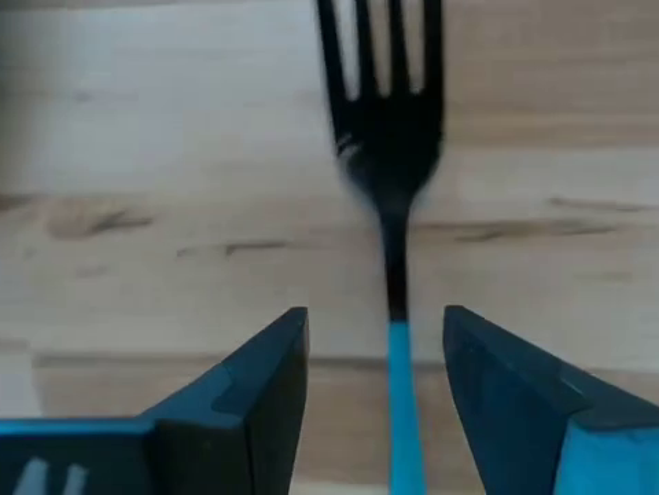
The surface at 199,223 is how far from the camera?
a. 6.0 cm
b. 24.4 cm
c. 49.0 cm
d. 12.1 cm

d

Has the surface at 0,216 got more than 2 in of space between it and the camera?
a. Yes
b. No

a

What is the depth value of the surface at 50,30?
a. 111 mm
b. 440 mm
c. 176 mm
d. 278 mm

a

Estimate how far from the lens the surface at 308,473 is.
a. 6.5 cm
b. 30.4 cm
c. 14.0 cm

c

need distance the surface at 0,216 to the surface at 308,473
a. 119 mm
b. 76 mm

a

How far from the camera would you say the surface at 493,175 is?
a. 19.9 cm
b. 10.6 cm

b

